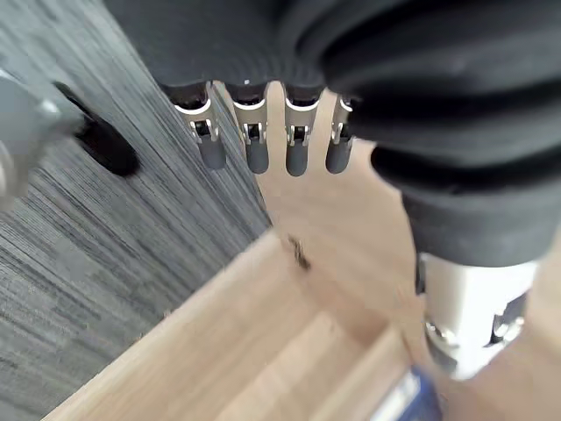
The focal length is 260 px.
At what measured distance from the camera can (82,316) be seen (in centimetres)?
61.6

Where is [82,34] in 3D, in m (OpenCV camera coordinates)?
(-0.366, -0.325, 0.470)

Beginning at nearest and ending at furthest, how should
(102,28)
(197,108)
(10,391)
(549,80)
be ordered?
(549,80) → (197,108) → (102,28) → (10,391)

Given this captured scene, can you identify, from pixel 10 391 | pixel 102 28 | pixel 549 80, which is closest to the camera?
pixel 549 80

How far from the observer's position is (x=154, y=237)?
2.134 feet

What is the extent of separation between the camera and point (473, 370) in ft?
0.208

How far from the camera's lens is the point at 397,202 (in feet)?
0.994

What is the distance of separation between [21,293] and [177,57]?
725mm

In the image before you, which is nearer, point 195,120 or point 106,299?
point 195,120

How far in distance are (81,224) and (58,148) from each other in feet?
0.510

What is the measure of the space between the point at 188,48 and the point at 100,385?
0.802 meters

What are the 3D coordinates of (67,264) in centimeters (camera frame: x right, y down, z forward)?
(-47.3, 10.0, 56.8)

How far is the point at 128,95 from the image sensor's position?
53.5cm

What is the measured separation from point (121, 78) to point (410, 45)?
0.639 meters

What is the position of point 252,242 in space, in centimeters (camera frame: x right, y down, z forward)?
(-11.0, 7.4, 80.0)

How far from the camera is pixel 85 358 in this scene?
0.645m

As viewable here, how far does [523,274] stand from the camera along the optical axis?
1.97 inches

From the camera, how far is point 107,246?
601 millimetres

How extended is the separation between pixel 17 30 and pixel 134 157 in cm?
25.9

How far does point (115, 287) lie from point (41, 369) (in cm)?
24.0

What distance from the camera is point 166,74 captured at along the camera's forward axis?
0.250ft

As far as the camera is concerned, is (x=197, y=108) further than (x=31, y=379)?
No

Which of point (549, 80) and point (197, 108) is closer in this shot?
point (549, 80)
